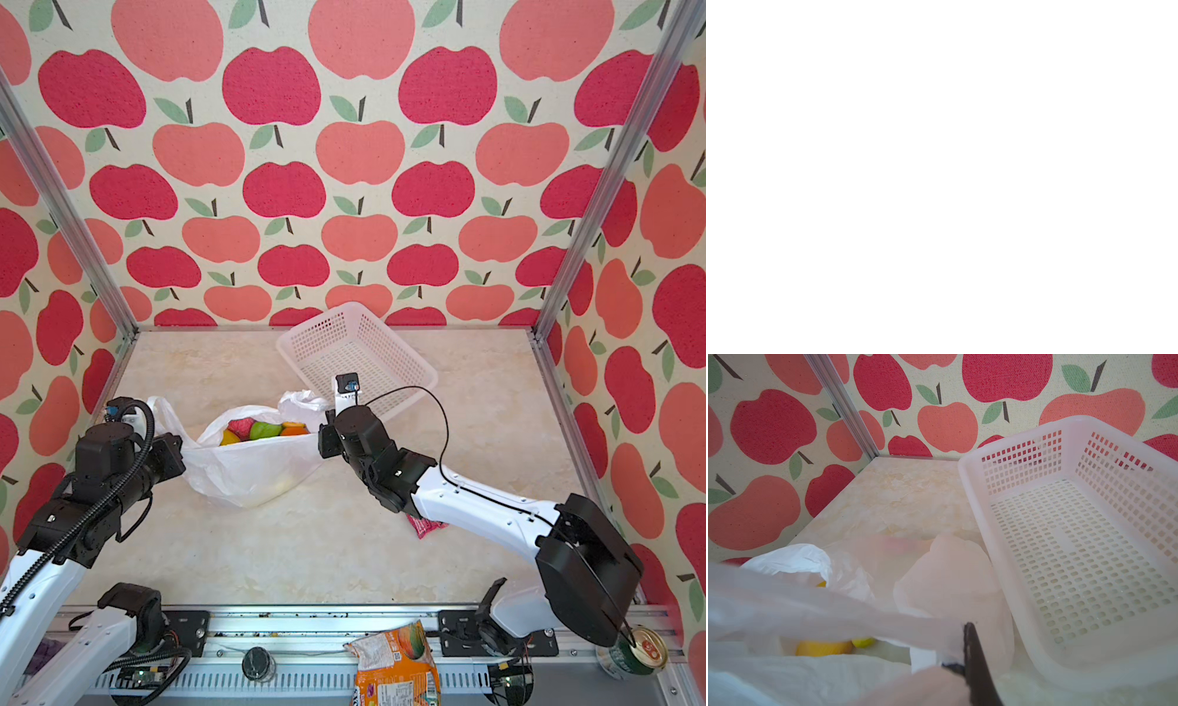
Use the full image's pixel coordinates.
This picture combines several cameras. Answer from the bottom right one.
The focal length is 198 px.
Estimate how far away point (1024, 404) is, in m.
0.44
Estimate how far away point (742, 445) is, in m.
0.45
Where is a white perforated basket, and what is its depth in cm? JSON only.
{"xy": [1089, 552], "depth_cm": 31.1}
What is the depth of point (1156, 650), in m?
0.15
